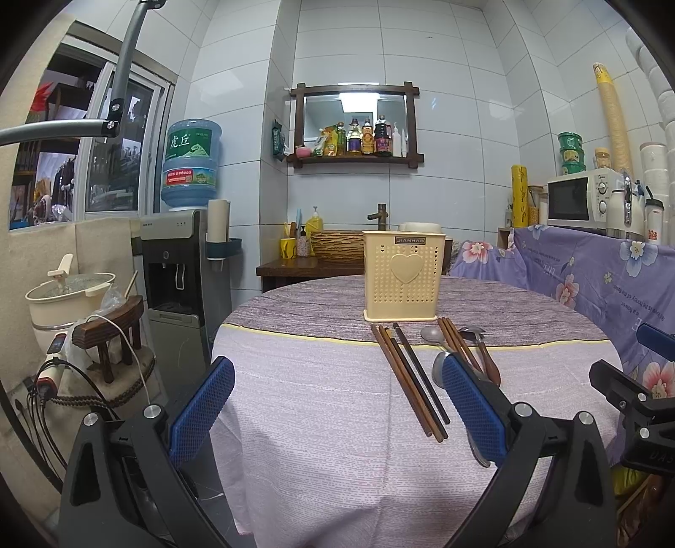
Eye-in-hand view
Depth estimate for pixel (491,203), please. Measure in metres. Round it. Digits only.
1.32
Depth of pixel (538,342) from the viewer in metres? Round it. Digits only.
0.31
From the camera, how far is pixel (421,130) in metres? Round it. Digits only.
1.27
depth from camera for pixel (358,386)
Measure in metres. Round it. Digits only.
0.26
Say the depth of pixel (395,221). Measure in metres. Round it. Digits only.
1.41
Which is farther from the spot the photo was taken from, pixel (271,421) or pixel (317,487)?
pixel (271,421)
